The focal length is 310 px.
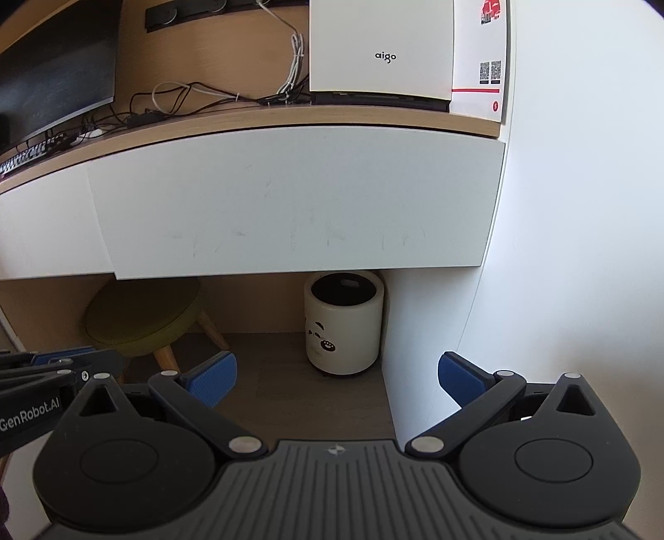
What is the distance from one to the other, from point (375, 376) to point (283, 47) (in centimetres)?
99.7

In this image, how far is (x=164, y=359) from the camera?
0.820 meters

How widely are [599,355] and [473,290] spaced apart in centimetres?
21.8

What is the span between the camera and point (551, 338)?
23.0 cm

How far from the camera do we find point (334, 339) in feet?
2.757

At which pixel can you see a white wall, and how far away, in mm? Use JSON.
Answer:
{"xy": [580, 249], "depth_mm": 189}

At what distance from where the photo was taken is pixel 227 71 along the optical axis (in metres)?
0.623

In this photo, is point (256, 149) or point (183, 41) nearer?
point (256, 149)

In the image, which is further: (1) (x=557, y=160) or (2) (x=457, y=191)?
(2) (x=457, y=191)

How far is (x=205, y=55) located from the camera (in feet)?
1.908

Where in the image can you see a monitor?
(54,67)

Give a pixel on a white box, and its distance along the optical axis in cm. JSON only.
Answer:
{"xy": [381, 46], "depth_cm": 32.8}

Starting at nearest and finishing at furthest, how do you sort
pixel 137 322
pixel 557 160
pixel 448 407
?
pixel 557 160 → pixel 448 407 → pixel 137 322

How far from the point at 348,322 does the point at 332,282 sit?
154 mm

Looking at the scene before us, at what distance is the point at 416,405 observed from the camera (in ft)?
2.054

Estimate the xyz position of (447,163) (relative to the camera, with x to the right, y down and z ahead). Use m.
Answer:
(0.115, -0.127, 0.293)

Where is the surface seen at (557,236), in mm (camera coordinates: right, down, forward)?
(190, -41, 217)

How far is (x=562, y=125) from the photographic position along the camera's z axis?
18.2cm

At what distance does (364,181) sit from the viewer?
306 mm

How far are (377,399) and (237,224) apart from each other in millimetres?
736
